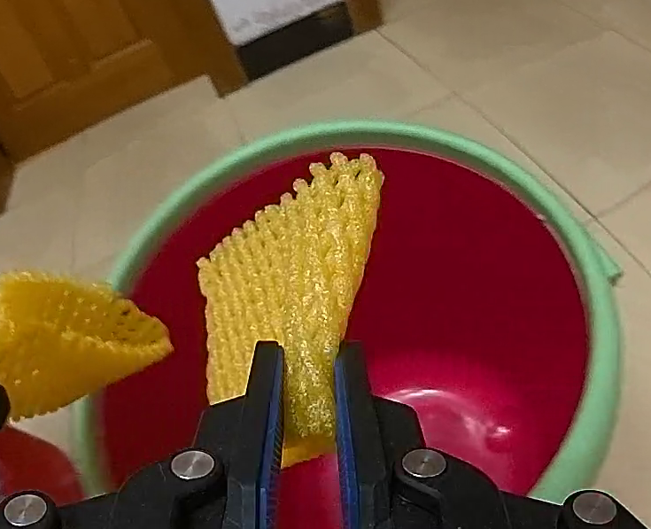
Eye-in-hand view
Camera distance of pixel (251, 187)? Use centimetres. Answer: 29.2
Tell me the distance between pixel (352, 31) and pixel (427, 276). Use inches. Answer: 53.5
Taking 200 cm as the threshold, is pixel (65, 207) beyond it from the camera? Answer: No
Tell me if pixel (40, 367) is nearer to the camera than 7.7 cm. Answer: No
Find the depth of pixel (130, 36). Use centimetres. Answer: 152.4
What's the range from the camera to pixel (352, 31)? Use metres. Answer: 1.518
